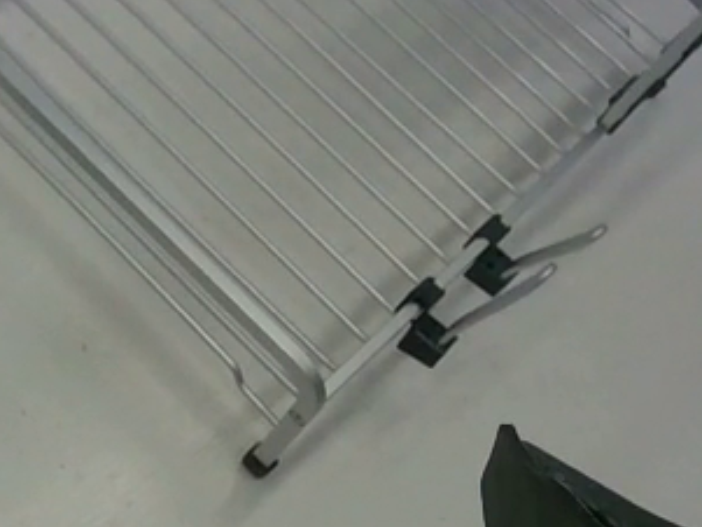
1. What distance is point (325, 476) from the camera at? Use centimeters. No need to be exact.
44
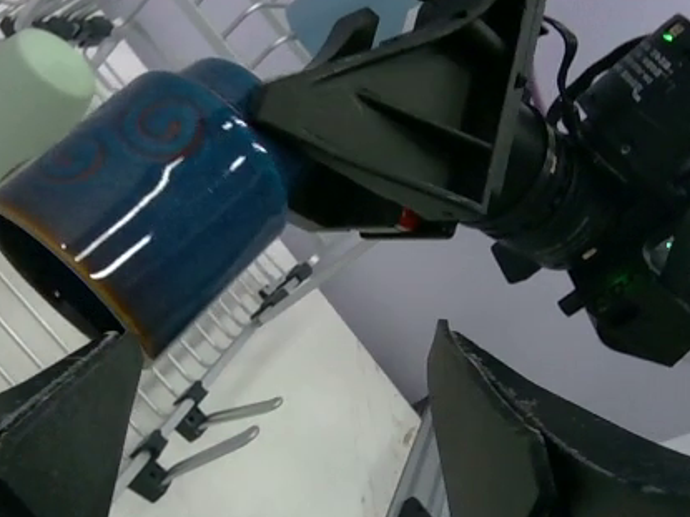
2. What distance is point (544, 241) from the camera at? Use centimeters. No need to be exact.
30
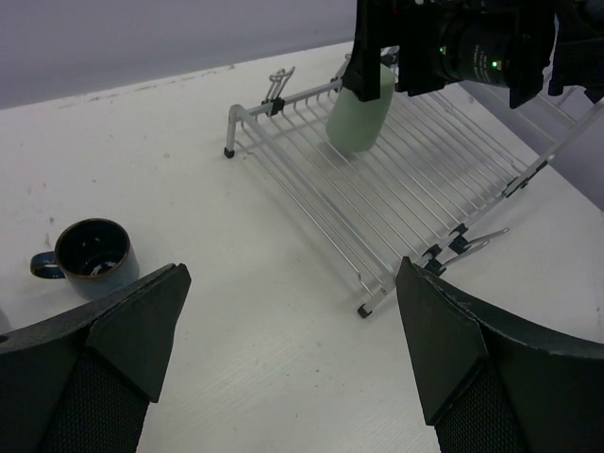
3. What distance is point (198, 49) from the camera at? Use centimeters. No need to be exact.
64
